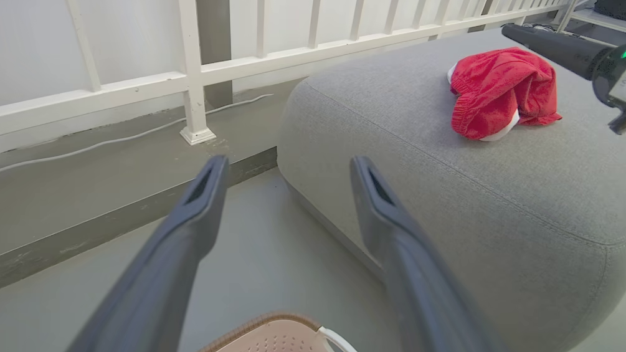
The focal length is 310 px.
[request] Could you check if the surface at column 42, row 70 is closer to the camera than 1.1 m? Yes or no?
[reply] Yes
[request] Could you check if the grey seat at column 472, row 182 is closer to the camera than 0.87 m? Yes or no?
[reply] Yes
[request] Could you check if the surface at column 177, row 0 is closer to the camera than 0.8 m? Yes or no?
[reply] Yes
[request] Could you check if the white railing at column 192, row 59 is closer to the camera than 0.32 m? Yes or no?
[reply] No
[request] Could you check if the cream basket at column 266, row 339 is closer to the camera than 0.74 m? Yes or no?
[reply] Yes
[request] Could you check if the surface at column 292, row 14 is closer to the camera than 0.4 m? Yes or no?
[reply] No
